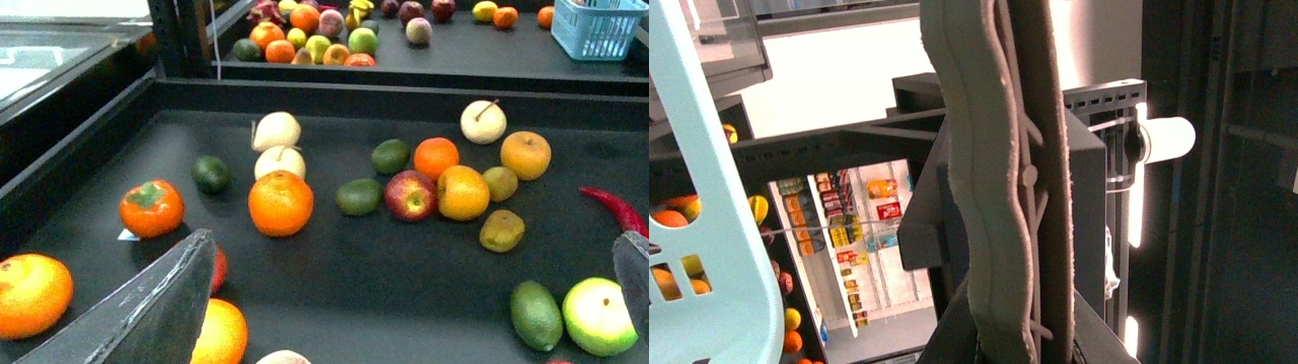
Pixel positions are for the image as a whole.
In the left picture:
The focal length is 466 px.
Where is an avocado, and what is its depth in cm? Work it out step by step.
Pixel: (535, 314)
Edge pixels: (514, 327), (557, 305)
Size in the image = √((557 − 514)² + (327 − 305)²) = 48 px
Real size ≈ 5.6 cm
Depth = focal length × real size ÷ size in the image = 466 × 5.6 ÷ 48 = 54.4 cm
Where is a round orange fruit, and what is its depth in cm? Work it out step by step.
Pixel: (33, 293)
Edge pixels: (37, 253), (37, 333)
Size in the image = 333 − 253 = 80 px
Real size ≈ 9.4 cm
Depth = focal length × real size ÷ size in the image = 466 × 9.4 ÷ 80 = 54.8 cm
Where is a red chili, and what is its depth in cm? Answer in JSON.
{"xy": [616, 209], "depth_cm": 73.2}
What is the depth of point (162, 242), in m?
0.70
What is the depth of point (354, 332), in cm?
56.8
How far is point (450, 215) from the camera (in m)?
0.73
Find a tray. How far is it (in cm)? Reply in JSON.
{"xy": [385, 306], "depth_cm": 60.1}
